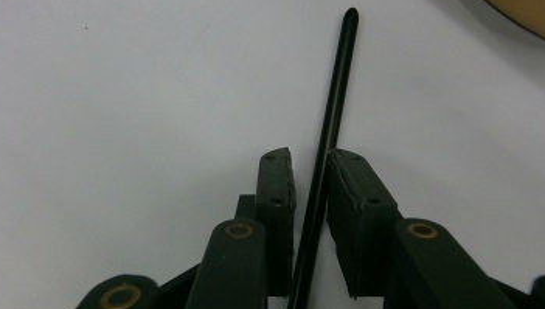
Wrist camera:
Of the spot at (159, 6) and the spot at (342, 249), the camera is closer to the spot at (342, 249).
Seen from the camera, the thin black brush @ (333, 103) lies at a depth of 11.6 cm.
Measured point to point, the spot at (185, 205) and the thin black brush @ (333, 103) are 6.1 cm apart.
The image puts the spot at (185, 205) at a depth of 11.2 cm.
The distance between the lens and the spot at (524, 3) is 10.9 cm.
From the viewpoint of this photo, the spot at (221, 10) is 12.7 cm away.
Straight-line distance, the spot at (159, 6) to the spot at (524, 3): 12.7 cm.
